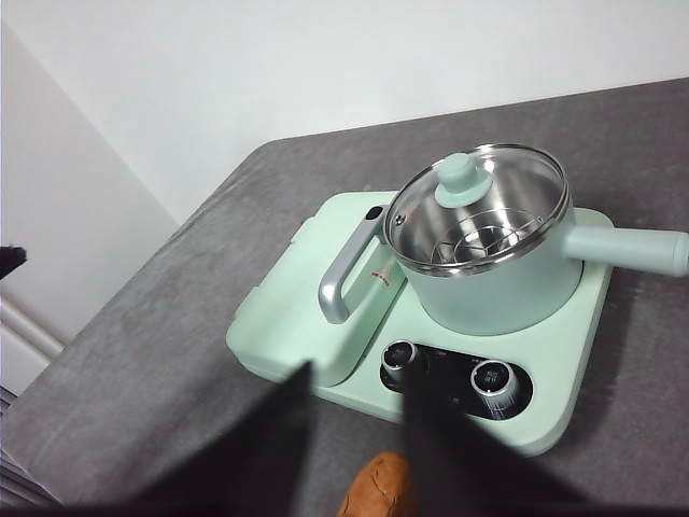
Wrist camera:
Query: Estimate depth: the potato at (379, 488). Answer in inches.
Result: 14.9 inches
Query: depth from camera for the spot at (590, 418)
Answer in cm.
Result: 39.3 centimeters
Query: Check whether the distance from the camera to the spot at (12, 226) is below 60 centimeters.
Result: Nope
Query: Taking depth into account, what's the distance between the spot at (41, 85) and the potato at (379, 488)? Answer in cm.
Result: 145.9 centimeters
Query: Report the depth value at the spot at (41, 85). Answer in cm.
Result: 134.1 centimeters
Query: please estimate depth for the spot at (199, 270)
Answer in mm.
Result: 849 millimeters
